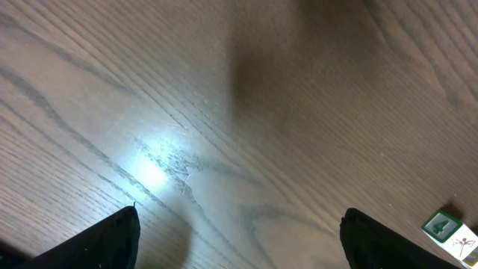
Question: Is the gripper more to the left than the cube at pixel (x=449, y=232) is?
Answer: Yes

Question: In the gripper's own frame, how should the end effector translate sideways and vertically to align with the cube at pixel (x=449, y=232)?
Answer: Right: 21.0 cm, down: 12.2 cm

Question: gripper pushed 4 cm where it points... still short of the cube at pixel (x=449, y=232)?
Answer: Yes

